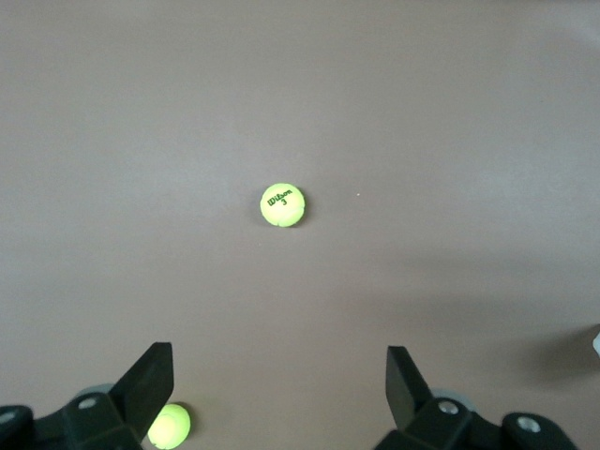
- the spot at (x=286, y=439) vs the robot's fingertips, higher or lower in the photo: lower
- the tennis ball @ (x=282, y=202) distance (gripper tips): 40 cm
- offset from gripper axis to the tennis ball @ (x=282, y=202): left: 2 cm; up: 7 cm
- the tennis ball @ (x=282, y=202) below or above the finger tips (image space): above
